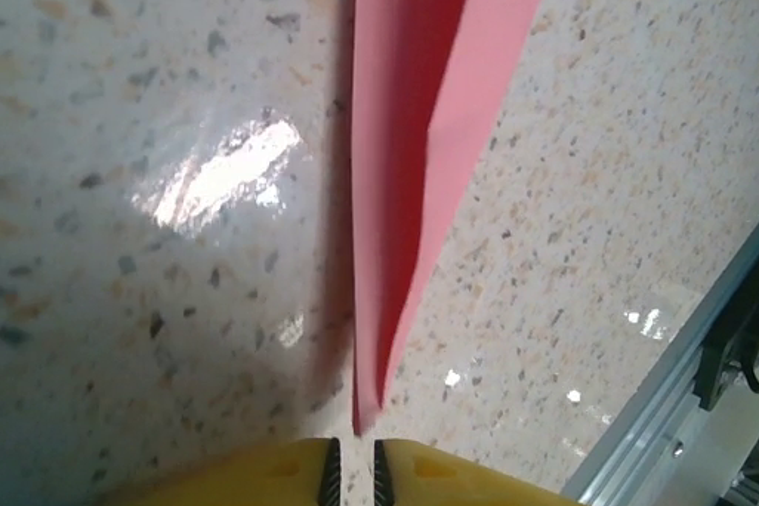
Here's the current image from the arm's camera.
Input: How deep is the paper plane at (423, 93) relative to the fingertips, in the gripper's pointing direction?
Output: ~1.1 cm.
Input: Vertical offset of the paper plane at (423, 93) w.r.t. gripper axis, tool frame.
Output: 5.7 cm up.
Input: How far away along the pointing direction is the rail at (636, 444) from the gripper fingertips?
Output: ~13.5 cm.
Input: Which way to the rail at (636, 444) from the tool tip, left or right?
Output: Right.
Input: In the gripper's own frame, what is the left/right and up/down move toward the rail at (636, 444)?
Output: 13.2 cm to the right, 12.9 cm down.
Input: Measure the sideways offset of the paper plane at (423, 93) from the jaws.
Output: 0.8 cm to the right.
